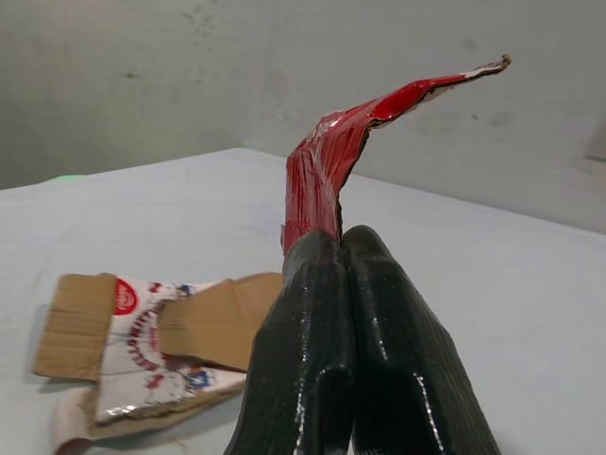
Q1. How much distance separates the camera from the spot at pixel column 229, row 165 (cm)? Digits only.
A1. 74.9

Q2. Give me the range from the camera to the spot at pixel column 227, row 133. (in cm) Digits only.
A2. 89.6

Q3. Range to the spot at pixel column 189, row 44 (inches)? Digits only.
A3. 34.6

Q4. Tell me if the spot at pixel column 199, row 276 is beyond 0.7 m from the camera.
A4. no

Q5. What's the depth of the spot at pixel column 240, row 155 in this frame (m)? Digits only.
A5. 0.818

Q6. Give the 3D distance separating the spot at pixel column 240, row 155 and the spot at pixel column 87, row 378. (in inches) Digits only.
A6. 25.5

